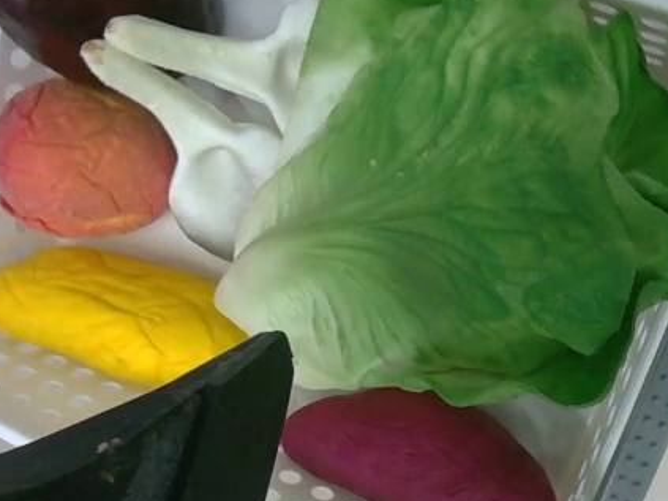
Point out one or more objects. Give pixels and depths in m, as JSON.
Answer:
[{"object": "cabbage", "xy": [477, 188], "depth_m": 0.166}]

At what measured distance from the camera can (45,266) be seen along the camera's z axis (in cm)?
31.8

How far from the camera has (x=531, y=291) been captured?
15.7 centimetres

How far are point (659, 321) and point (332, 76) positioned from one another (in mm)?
127

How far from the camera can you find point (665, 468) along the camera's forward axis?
25.1 cm

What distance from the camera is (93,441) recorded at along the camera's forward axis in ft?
0.31

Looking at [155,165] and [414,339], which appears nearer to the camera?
[414,339]

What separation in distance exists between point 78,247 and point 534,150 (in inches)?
9.11

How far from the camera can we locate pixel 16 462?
0.09 metres

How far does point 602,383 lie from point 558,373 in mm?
11

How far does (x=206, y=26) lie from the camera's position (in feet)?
0.93

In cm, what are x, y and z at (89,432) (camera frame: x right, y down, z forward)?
(-3.2, 2.5, 10.0)

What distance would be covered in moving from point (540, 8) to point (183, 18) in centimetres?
15.5

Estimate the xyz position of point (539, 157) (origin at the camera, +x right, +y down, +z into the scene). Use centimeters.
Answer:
(4.8, -2.2, 15.6)

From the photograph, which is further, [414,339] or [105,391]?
[105,391]

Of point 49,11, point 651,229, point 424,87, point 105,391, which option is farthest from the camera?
point 105,391

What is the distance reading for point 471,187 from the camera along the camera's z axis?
0.17m

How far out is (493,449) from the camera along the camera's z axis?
24.2 cm
